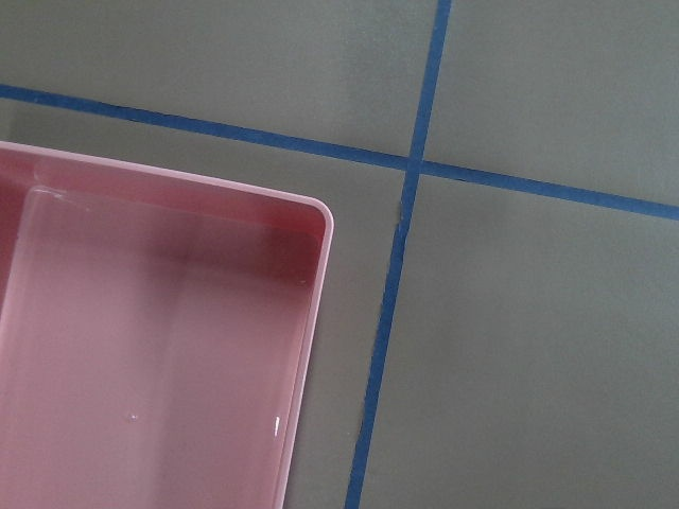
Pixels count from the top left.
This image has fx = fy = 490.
How far is the spot at pixel (65, 491) away from the spot at pixel (566, 140) (centimeters)? Number only.
45.4

From where this photo was taken, how far away is the spot at pixel (481, 478) (centimeters)? Number only.
35.9

Give me the range from the camera to the spot at pixel (566, 140). [centimeters] Number only.
37.2

What's the as-the-crow-flies distance from the spot at pixel (296, 467) to the spot at pixel (603, 451) (centimeters)? Number only.
22.6

Does the spot at pixel (184, 180) appear deeper in the image than the spot at pixel (296, 467)?
No

What depth does the camera see the spot at pixel (603, 451) at (centimeters)? Number only.
36.0

